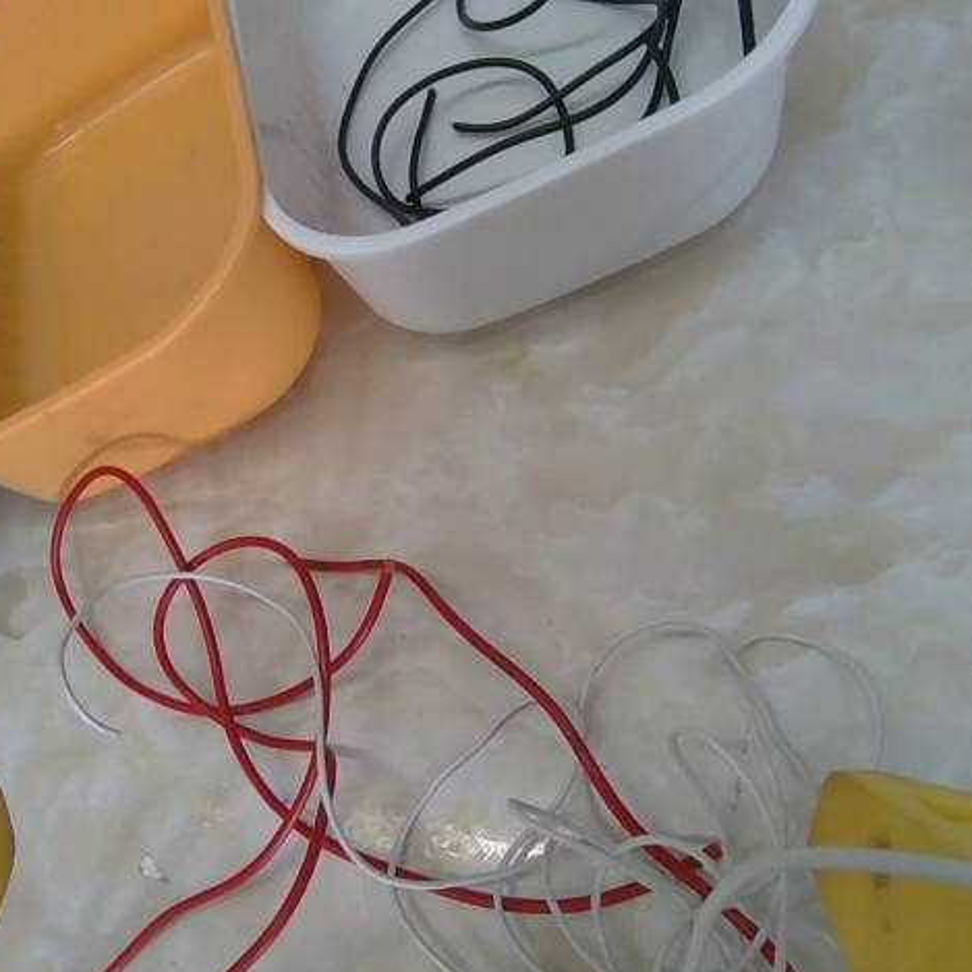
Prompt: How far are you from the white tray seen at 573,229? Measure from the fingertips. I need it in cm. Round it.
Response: Around 18 cm.

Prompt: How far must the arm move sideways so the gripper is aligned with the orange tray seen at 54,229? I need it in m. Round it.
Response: Left: 0.16 m.

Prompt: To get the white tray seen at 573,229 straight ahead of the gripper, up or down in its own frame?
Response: Up.

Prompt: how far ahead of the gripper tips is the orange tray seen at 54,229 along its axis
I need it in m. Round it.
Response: Around 0.33 m.

